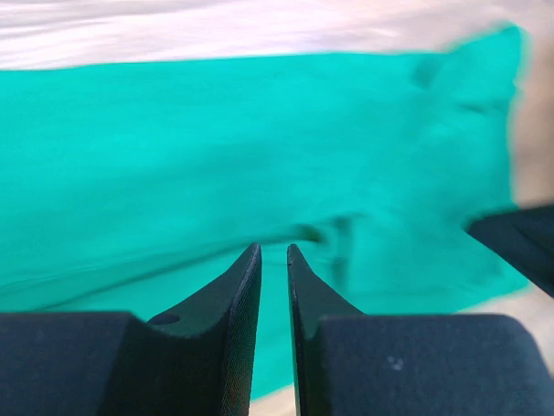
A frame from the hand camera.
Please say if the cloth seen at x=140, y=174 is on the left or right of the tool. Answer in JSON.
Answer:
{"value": "left"}
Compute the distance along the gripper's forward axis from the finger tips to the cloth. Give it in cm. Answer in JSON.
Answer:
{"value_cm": 7}
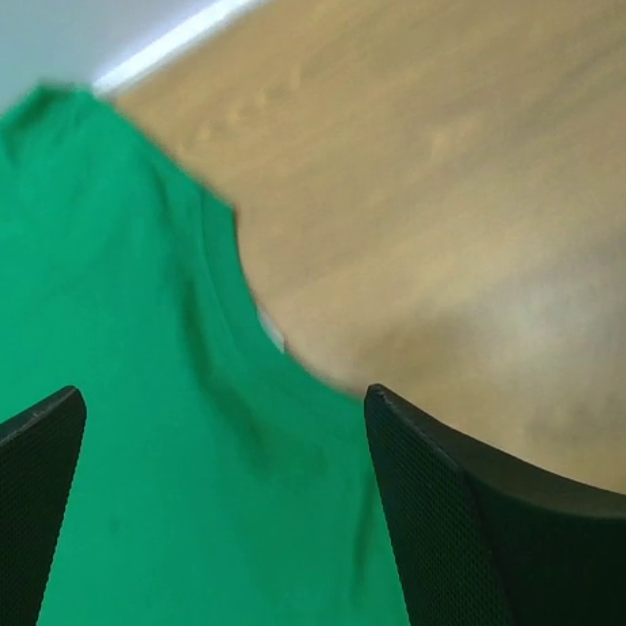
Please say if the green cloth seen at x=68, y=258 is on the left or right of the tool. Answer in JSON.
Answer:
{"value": "left"}
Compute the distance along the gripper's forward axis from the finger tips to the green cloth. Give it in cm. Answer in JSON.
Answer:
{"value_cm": 20}
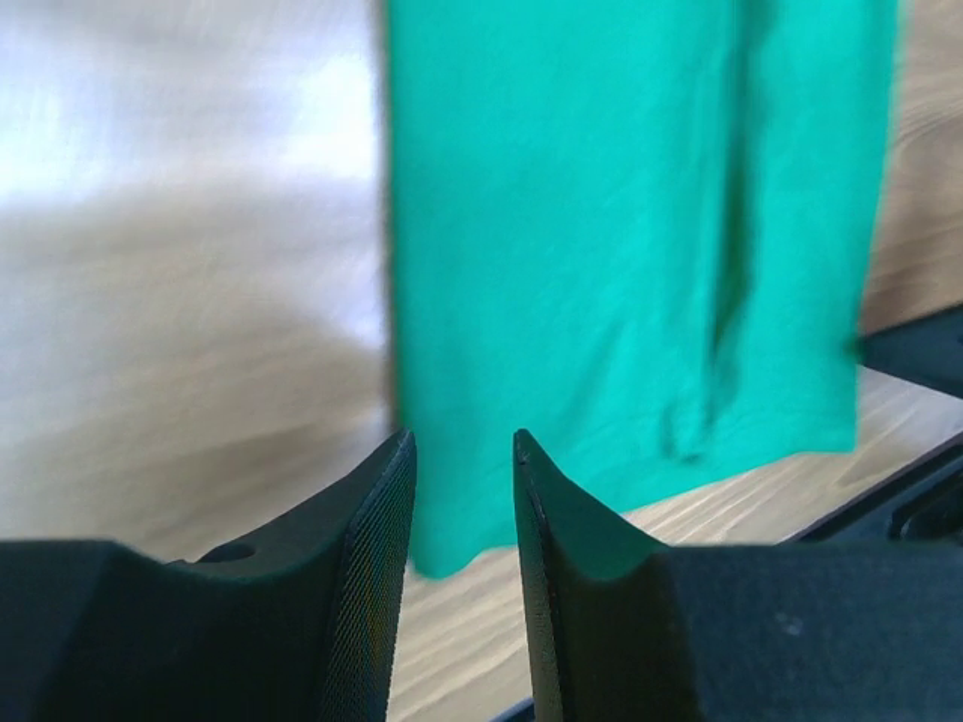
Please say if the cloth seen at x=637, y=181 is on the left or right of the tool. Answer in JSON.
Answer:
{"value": "right"}
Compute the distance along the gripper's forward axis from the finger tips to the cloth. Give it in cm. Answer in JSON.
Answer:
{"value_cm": 10}
